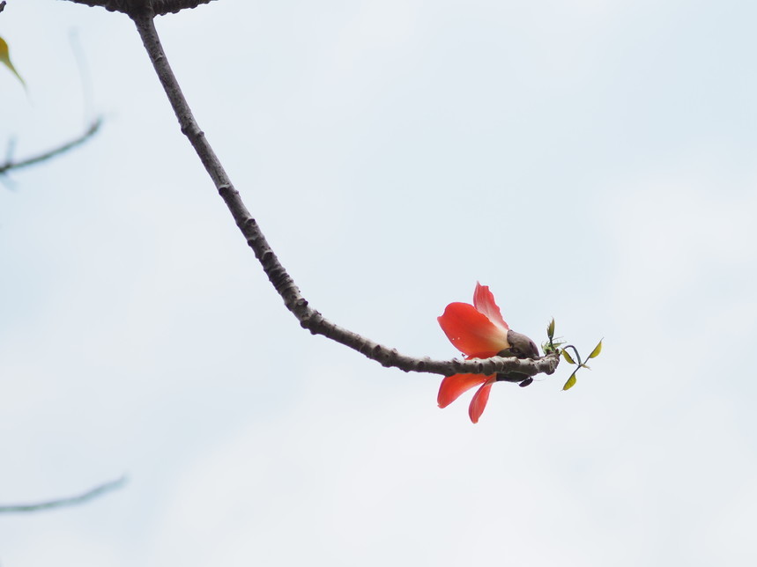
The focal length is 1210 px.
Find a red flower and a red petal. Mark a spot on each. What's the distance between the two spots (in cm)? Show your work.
Red flower: pixel (473, 344), depth: about 90.1 cm
Red petal: pixel (472, 331), depth: about 90.3 cm
Difference in the image plane: about 1.0 cm
Depth difference = 90.3 - 90.1 = 0.2 cm
Straight-line distance = sqrt(difference in the image plane^2 + depth difference^2) = sqrt(1.0^2 + 0.2^2) = 1.0 cm
